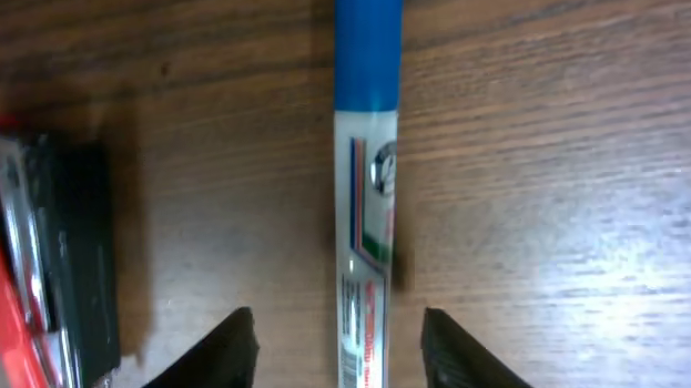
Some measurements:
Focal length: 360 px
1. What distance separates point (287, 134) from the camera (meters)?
0.099 meters
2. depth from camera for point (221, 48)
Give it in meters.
0.095 meters
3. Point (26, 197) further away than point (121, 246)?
No
